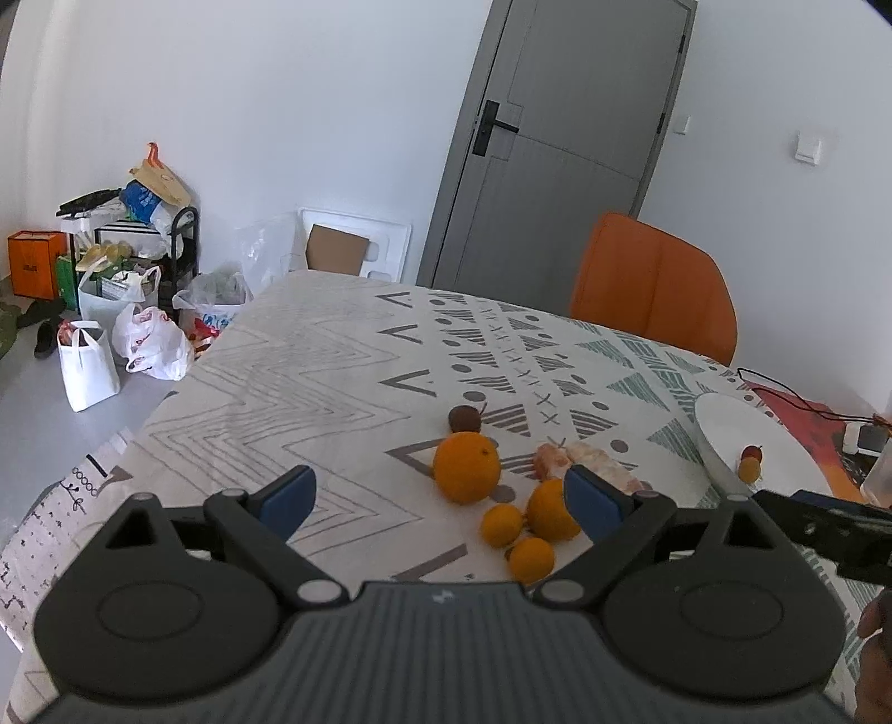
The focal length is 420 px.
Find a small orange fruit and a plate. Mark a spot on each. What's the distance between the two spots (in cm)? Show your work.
Small orange fruit: pixel (466, 461), depth ≈ 23.3 cm
Plate: pixel (729, 426), depth ≈ 38.0 cm
Offset across the image ≈ 30.6 cm
Depth offset = 38.0 − 23.3 = 14.7 cm
Total distance = √(offset across the image² + depth offset²) = √(30.6² + 14.7²) = 33.9 cm
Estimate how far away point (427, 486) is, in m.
0.25
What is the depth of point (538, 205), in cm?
161.1
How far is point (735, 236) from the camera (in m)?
1.07
